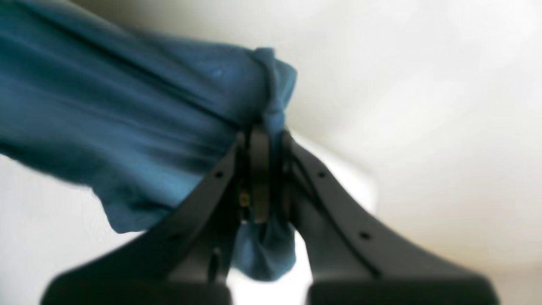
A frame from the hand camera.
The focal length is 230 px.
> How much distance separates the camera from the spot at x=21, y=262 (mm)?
368
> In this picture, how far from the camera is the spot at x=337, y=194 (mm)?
74
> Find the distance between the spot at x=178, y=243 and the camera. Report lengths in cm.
5.5
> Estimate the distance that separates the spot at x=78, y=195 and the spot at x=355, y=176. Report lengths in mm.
689
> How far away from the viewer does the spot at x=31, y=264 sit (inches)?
14.7
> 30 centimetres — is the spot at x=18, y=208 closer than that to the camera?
nope
